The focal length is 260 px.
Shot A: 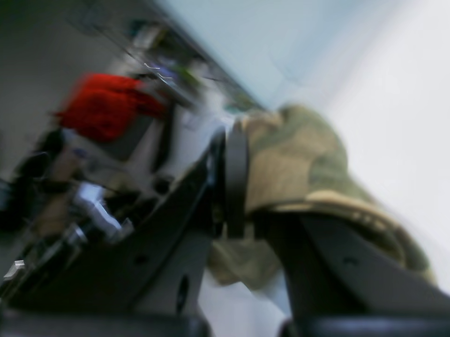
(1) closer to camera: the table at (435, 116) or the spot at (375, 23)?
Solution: The table at (435, 116).
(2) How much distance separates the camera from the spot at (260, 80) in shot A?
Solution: About 0.606 m.
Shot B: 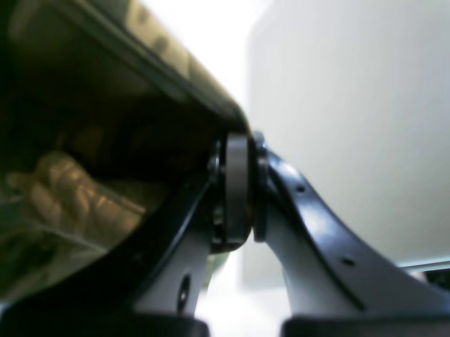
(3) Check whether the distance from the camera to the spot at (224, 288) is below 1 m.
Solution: Yep.
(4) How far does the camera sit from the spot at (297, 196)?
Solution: About 0.074 m.
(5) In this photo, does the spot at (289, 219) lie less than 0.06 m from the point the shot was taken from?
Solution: Nope.
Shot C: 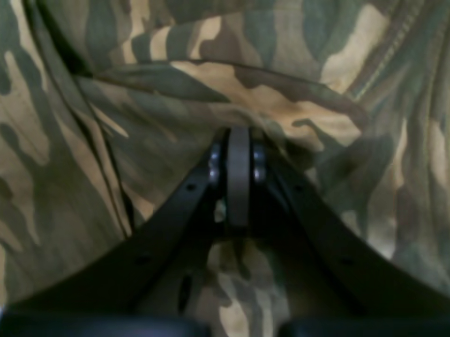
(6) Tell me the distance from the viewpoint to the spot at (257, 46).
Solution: About 0.105 m.
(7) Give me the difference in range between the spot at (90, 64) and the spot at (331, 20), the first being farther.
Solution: About 0.034 m.
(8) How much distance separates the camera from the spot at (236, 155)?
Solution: About 0.093 m.
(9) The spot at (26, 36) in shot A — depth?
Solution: About 2.181 m.
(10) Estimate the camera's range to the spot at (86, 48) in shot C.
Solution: About 0.124 m.
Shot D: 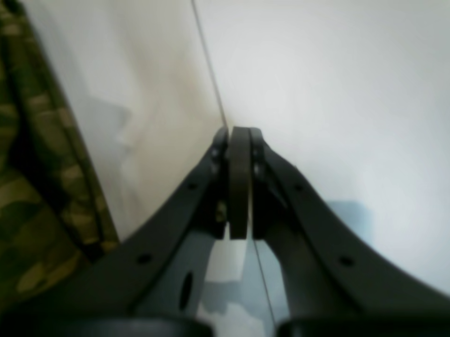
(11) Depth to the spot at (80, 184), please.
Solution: About 0.189 m.
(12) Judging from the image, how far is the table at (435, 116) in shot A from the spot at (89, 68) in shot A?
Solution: About 2.633 m.
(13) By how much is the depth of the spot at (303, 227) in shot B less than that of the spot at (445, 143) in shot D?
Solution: 0.067 m.
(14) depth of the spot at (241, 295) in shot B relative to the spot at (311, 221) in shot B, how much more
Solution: About 0.423 m.
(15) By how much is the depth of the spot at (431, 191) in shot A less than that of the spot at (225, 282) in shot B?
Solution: 0.168 m.
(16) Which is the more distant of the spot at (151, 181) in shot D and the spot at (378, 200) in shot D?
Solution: The spot at (151, 181) in shot D.
